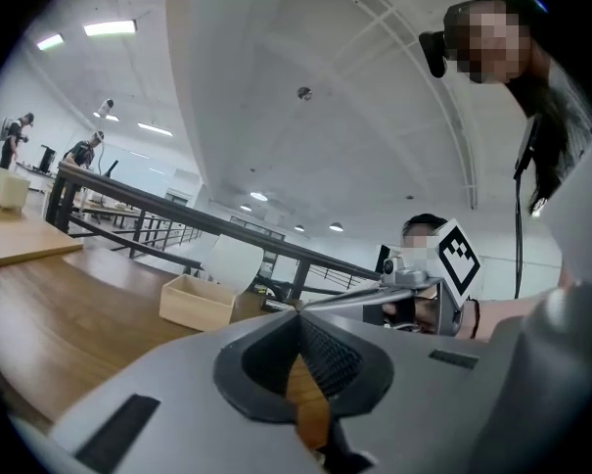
Need the farther of the spot at pixel (416, 168) and the spot at pixel (298, 280) from the camera. Tell me briefly.
Answer: The spot at pixel (416, 168).
Need the farther of the spot at pixel (289, 164) and the spot at pixel (340, 111) from the camera. Tell me briefly.
Answer: The spot at pixel (289, 164).
Need the farther of the spot at pixel (186, 210) and the spot at pixel (363, 113) from the camera. Tell me briefly.
Answer: The spot at pixel (363, 113).
From the camera, how far is the spot at pixel (362, 192)? (in feet) Answer in a sentence.
Answer: It's 13 feet away.
How far from the spot at pixel (298, 280) is the spot at pixel (363, 113)? (in feet) Answer in a sentence.
Answer: It's about 9 feet.
